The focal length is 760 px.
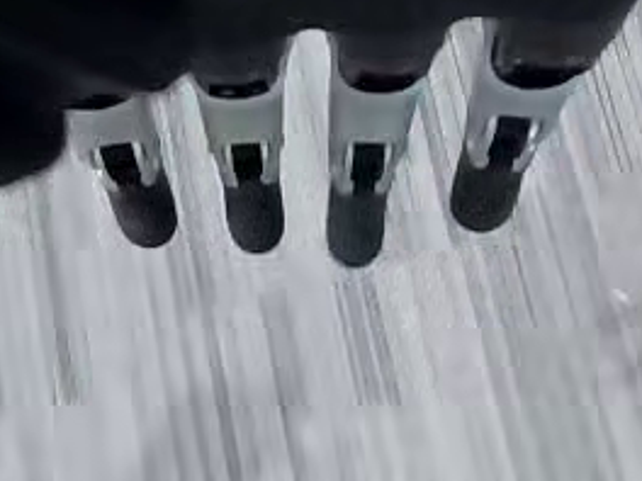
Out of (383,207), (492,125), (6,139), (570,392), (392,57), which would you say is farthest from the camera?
(570,392)

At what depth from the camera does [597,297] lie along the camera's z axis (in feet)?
2.013

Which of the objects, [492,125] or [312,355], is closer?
[492,125]

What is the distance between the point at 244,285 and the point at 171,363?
93mm

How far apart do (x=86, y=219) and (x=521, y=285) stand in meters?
0.381

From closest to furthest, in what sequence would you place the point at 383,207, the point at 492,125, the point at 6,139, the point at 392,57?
1. the point at 6,139
2. the point at 392,57
3. the point at 492,125
4. the point at 383,207

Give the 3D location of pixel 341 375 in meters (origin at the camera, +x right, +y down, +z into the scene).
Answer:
(0.017, 0.111, 0.626)

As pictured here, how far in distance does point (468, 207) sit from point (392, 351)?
1.475 feet

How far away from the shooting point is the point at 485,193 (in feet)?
0.571

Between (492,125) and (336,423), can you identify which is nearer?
(492,125)

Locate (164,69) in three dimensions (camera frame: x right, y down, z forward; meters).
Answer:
(-0.016, -0.017, 0.077)

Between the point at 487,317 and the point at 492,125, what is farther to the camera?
the point at 487,317

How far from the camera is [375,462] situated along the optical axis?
602 millimetres

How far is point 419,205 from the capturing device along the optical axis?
64.6cm

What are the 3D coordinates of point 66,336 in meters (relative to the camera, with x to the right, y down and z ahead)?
(-0.229, 0.086, 0.666)

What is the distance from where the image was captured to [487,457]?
1.949ft

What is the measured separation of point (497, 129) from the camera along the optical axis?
151 mm

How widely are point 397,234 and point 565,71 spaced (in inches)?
20.18

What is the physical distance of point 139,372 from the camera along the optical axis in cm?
65.0

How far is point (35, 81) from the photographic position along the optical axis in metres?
0.072

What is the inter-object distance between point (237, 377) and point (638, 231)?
33.8 cm

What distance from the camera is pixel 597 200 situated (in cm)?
63.1

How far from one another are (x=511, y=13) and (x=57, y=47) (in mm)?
57
